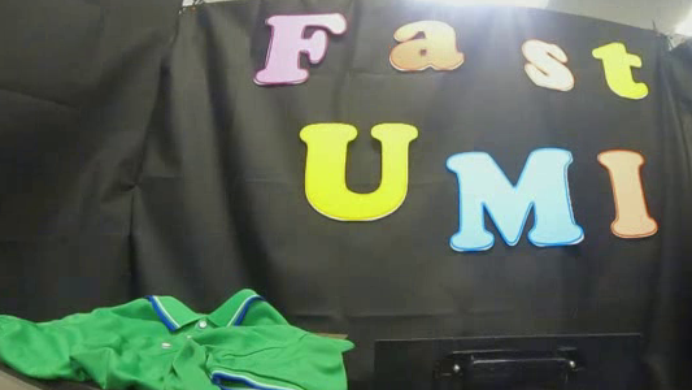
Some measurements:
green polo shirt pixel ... (185, 359)
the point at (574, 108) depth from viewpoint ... 1.147m
